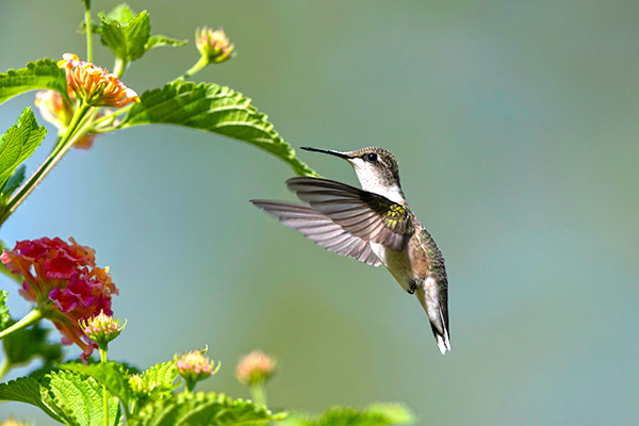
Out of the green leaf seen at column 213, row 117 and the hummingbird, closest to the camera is the green leaf.
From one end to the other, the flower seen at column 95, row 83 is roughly 0.9 inches.
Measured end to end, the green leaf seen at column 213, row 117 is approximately 2.0 inches.
